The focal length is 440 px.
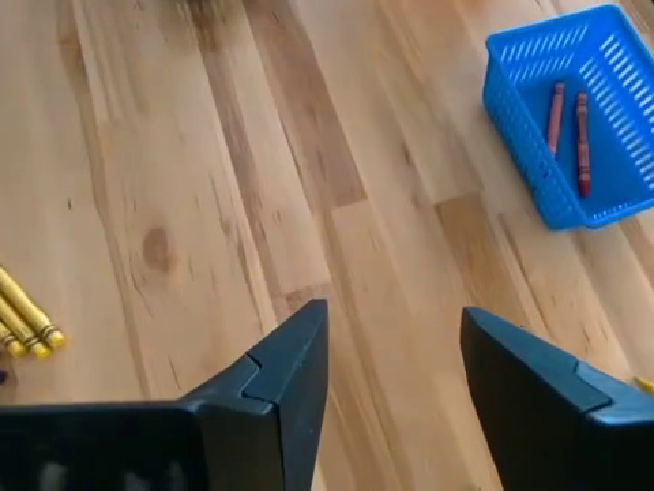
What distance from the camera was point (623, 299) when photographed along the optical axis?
0.30 m

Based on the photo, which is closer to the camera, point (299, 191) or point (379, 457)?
point (379, 457)

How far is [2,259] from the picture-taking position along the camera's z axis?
0.31 meters

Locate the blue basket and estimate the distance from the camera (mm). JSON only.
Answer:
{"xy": [630, 150], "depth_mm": 326}

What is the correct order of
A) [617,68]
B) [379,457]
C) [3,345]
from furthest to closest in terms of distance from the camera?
[617,68], [3,345], [379,457]

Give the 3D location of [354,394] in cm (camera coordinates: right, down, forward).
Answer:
(1.9, 9.7, 28.6)

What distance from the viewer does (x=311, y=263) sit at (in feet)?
1.02

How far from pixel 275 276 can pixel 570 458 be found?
259 mm

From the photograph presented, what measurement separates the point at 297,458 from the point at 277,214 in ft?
0.84

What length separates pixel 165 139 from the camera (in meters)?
0.34

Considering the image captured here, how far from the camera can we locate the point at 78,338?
11.74 inches

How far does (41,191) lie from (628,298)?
428mm

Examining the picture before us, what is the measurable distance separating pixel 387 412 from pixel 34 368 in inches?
8.85

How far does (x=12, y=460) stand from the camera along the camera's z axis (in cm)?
3.8

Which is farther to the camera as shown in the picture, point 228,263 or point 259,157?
point 259,157

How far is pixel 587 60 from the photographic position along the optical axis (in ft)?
1.11

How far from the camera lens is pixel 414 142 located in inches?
13.38

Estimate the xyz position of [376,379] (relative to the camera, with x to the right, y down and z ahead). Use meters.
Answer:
(0.033, 0.088, 0.288)
